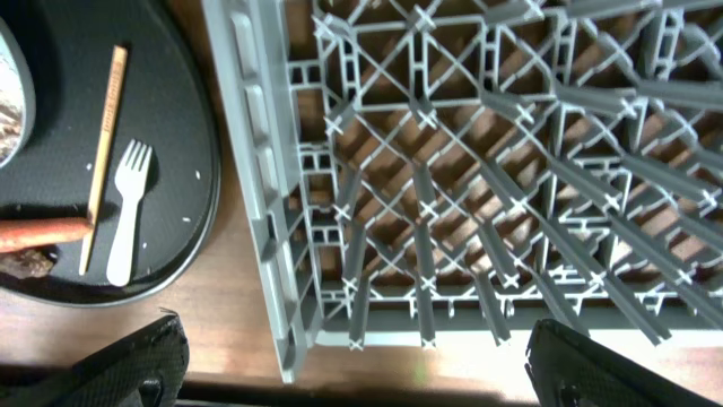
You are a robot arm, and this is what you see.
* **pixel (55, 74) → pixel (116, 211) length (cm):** 13
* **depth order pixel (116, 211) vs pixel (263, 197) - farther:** pixel (116, 211)
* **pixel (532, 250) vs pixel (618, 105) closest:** pixel (618, 105)
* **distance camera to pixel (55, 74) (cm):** 30
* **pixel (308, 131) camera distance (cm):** 30
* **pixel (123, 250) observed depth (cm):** 36
